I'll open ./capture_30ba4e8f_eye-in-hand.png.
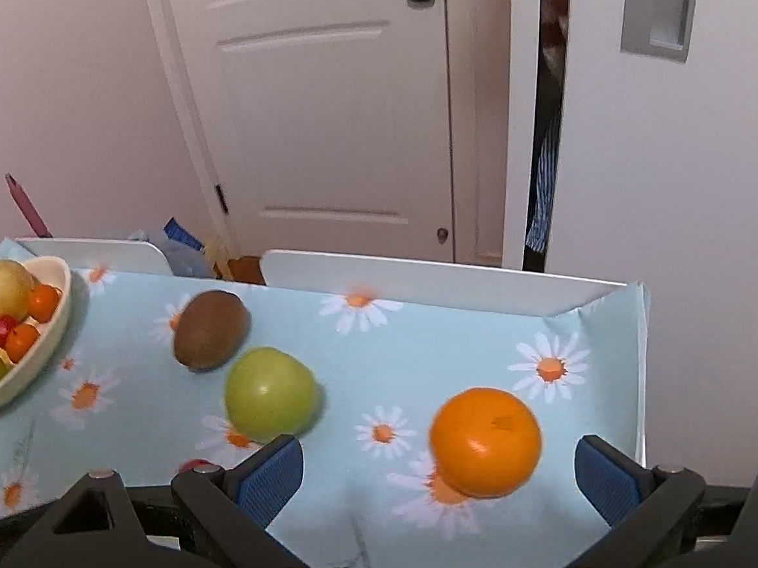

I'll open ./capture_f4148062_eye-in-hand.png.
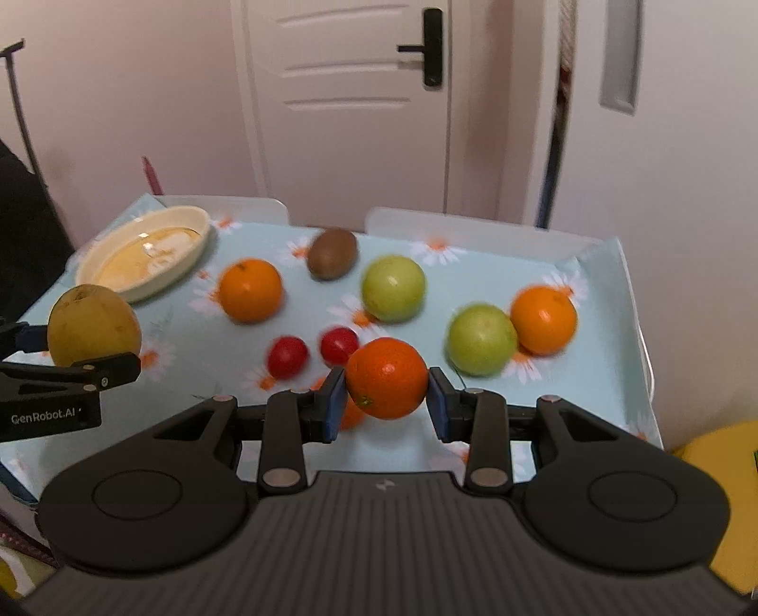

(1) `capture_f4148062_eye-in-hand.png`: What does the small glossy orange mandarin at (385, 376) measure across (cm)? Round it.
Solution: 3 cm.
